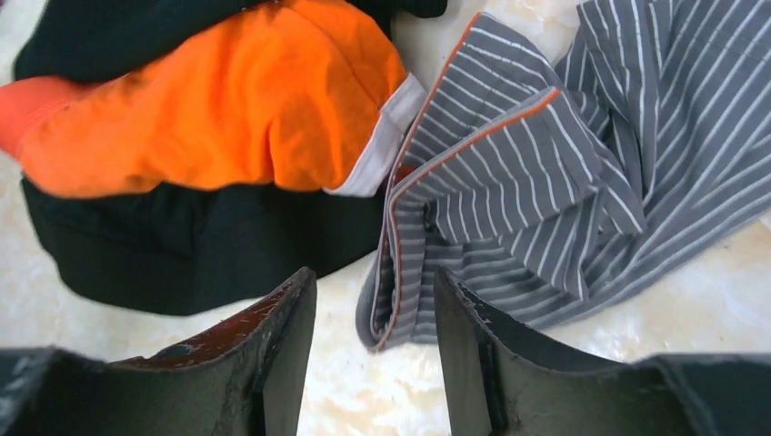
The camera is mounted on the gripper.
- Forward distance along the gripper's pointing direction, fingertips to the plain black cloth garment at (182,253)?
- 5 cm
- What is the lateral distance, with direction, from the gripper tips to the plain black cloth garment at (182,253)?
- Left: 11 cm
